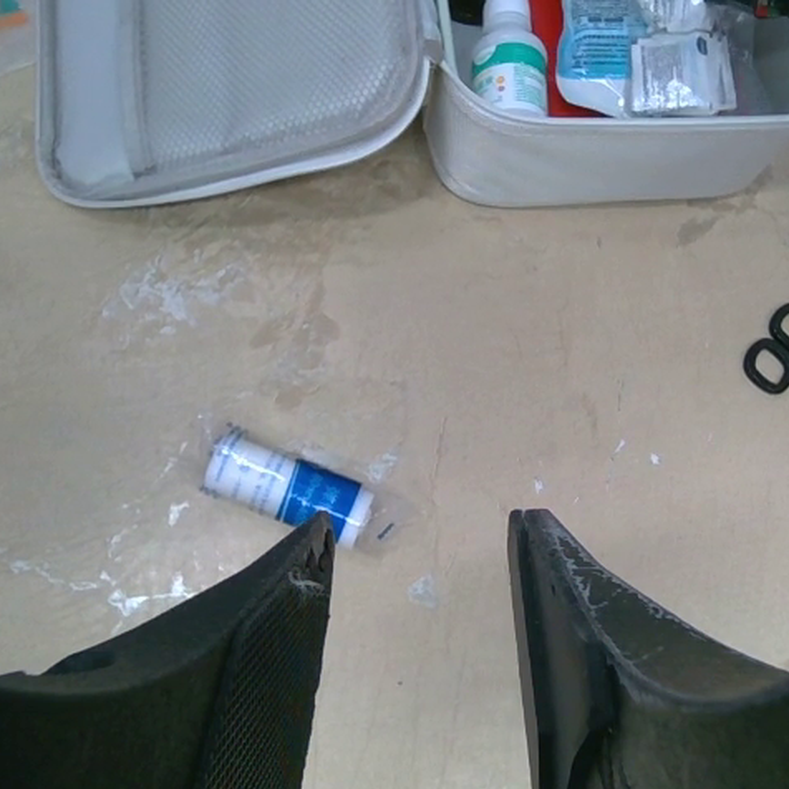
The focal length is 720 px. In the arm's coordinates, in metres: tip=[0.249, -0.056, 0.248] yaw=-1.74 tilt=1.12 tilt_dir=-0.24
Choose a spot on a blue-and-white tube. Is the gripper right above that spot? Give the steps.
Blue-and-white tube: at (287, 484)
Going straight down, the gripper lands at: (389, 576)
Error right in the image ≈ -0.053 m
Error up in the image ≈ 0.041 m
Image right, in the arm's axes = (cos(yaw), sin(yaw)) = (cos(-1.74), sin(-1.74)) = (-0.168, -0.986)
Image up, in the arm's axes = (-sin(yaw), cos(yaw)) = (0.986, -0.168)
Move = error right × image right + error up × image up = -0.053 × (-0.168, -0.986) + 0.041 × (0.986, -0.168) = (0.049, 0.045) m
Goal = tip + move = (0.249, -0.056) + (0.049, 0.045) = (0.298, -0.011) m
Length of the move = √(0.049² + 0.045²) = 0.067 m
Lined up (within 0.02 m)? 0.067 ≥ 0.02, so no
